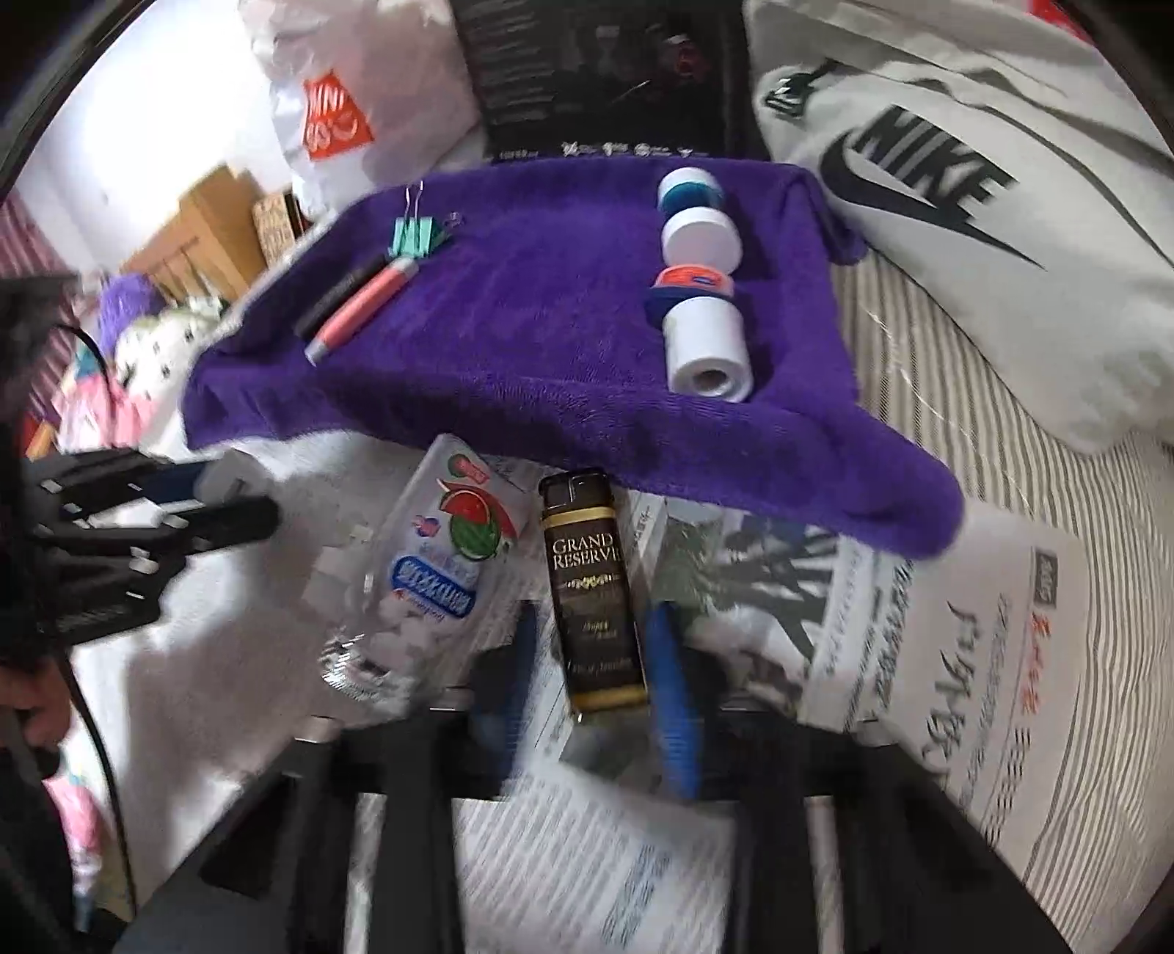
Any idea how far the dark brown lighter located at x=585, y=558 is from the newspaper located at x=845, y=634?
3.3 inches
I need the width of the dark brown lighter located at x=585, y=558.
0.9 inches
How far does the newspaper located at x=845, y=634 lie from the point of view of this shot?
4.6 inches
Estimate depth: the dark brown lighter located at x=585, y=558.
5.2 inches
